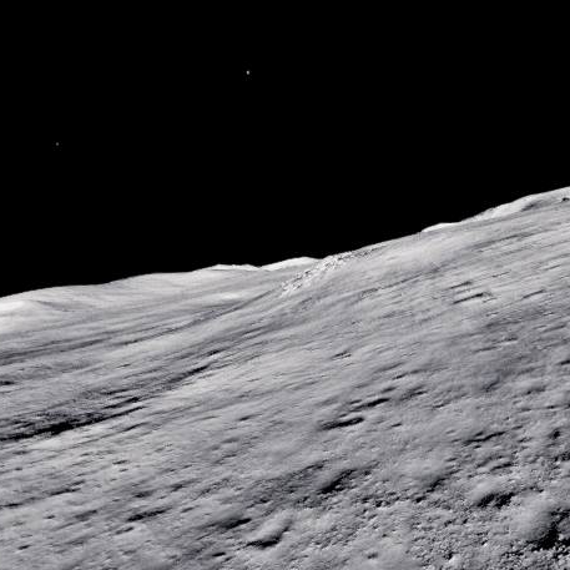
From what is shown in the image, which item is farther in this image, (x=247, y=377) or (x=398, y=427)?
(x=247, y=377)

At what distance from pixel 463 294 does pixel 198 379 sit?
1457 cm

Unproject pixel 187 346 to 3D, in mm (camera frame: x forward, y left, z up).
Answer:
(32633, 7940, -4983)

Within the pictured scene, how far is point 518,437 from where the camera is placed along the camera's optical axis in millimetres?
8687

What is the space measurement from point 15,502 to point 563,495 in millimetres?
14592

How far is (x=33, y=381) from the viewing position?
34293 millimetres

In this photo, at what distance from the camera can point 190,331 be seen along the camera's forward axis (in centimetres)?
3971

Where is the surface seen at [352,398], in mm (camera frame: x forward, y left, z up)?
(13325, -2214, -3744)

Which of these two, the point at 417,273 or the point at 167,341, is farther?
the point at 167,341

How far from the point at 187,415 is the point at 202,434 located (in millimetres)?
2489

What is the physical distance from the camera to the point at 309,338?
22.4m

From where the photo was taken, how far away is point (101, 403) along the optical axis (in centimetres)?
2216

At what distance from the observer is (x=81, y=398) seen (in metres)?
24.6

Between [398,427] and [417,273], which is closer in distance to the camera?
[398,427]

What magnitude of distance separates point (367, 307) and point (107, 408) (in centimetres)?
1574

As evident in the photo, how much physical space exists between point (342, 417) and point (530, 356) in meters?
5.91

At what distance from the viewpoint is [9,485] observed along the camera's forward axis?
549 inches

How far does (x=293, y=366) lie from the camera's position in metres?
18.6

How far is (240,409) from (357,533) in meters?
8.49

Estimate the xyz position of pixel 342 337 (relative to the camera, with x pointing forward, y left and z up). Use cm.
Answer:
(2054, -292, -268)

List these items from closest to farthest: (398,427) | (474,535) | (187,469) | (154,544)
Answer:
(474,535), (154,544), (398,427), (187,469)

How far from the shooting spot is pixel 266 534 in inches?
321

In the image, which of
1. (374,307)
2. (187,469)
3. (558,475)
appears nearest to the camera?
(558,475)
